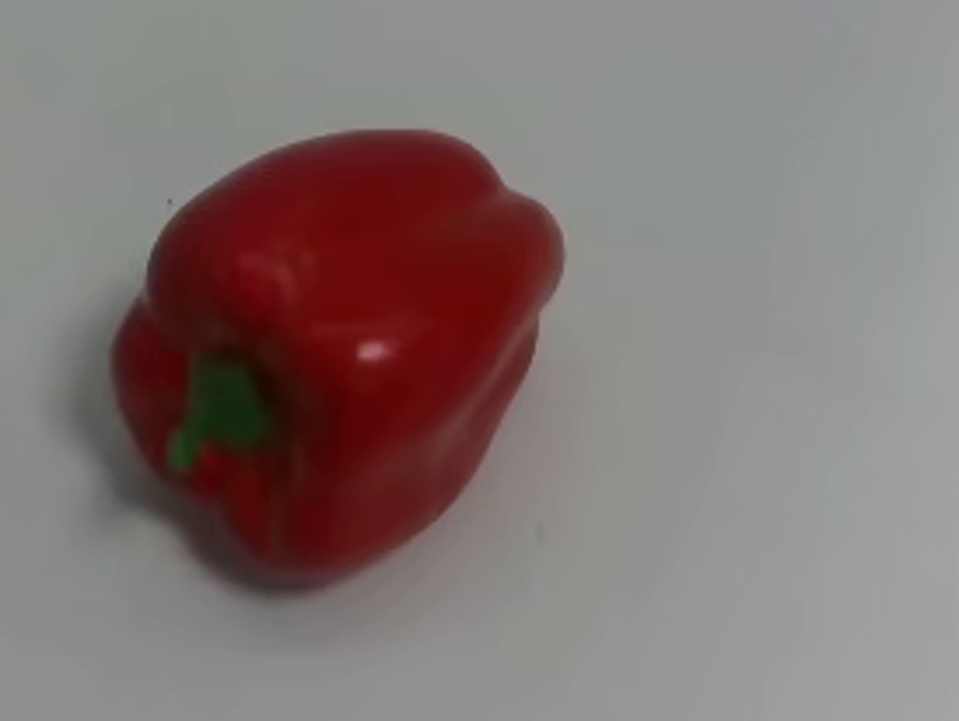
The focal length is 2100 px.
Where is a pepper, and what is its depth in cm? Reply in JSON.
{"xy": [341, 348], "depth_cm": 37.2}
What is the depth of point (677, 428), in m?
0.45
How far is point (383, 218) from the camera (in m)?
0.40
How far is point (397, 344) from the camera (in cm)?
37.8
